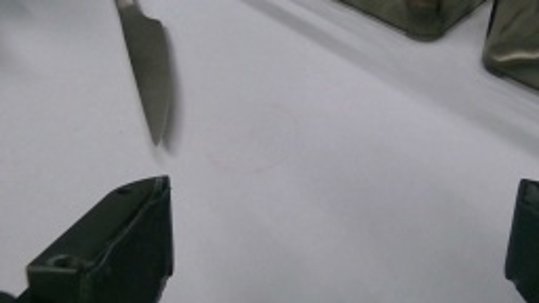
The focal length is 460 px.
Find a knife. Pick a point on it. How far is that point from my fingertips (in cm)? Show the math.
Where the fingertips would meet: pixel (330, 195), depth: about 11.2 cm
Knife: pixel (144, 30), depth: about 24.1 cm
Forward = object depth - fingertip depth = 24.1 - 11.2 = 12.9 cm
Right of the fingertips: about -8.8 cm
Down from the fingertips: about -7.9 cm
Straight-line distance = sqrt(forward^2 + right^2 + down^2) = sqrt(12.9^2 + (-8.8)^2 + (-7.9)^2) = 17.5 cm
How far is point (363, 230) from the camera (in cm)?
15.5
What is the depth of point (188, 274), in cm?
15.2
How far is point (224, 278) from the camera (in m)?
0.15
